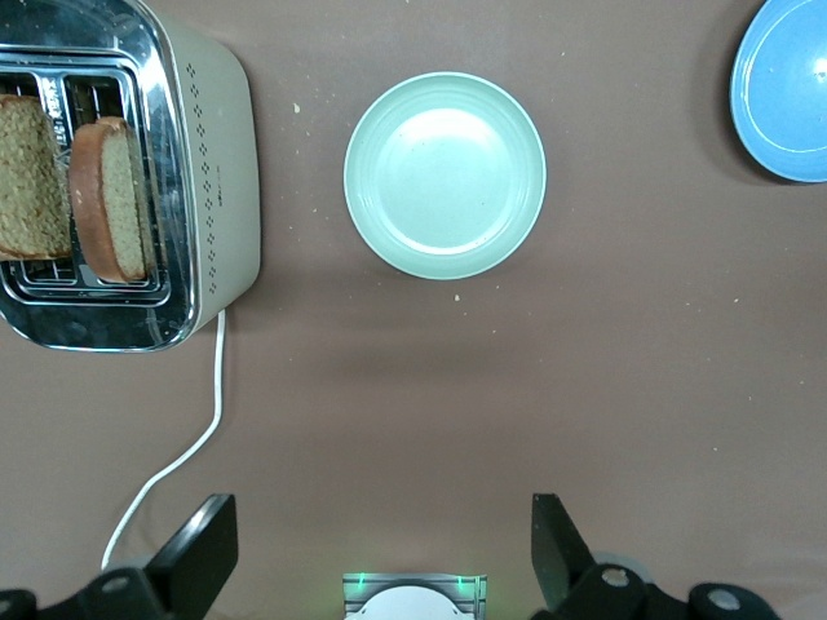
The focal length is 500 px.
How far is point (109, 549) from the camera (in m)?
0.650
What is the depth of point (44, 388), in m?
0.585
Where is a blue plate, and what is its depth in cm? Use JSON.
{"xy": [786, 88], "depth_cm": 47.7}
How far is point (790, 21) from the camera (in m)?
0.462
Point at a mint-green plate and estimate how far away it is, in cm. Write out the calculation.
Position in the image: (445, 175)
Opposite edges: (445, 72), (445, 279)
Size in pixels = 279 - 72 = 207 px
True size ≈ 19.9 cm
Distance from the camera = focal length × true size / size in pixels = 500 × 19.9 / 207 = 48.1 cm
